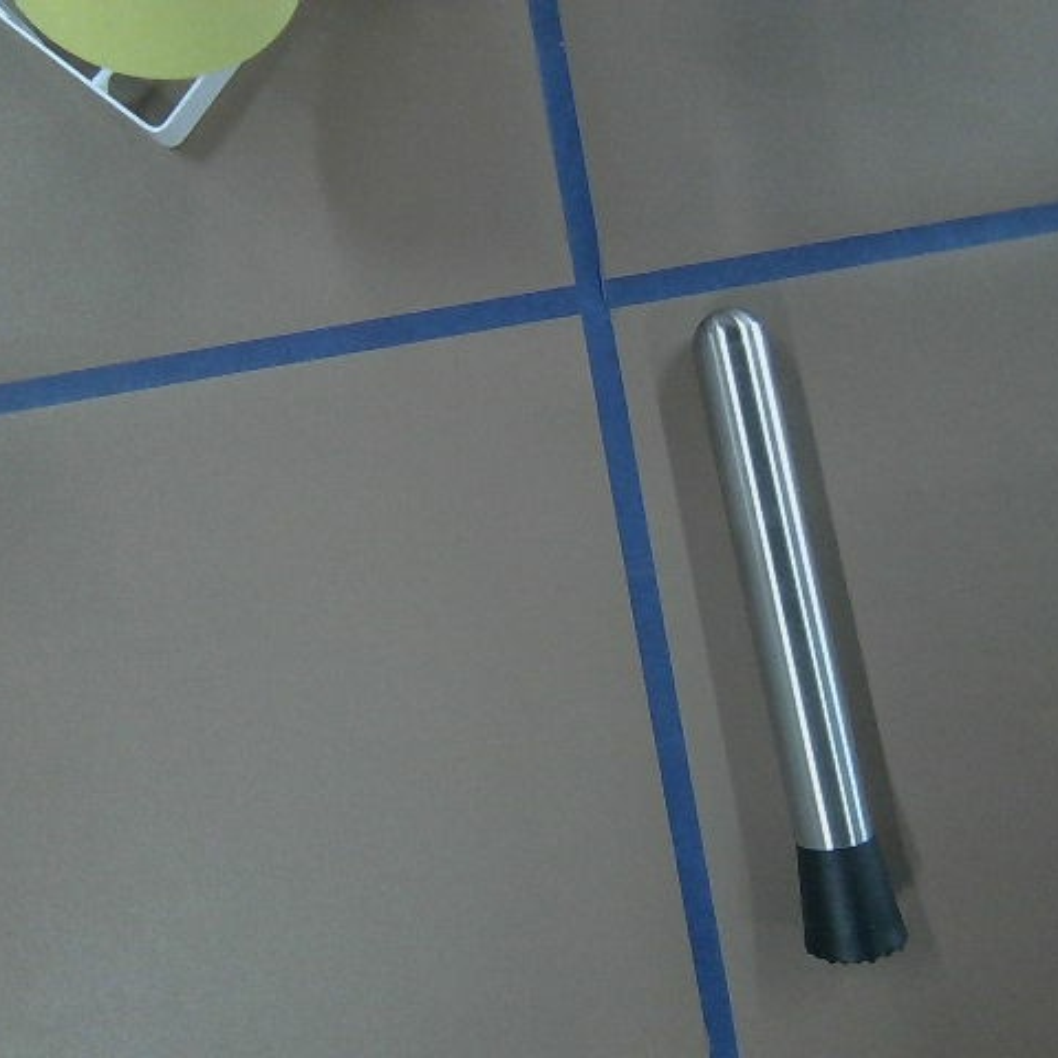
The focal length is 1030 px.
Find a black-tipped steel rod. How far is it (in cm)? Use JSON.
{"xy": [790, 642], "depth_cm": 32.6}
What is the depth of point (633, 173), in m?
0.34
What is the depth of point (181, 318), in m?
0.34
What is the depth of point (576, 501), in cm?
34.2
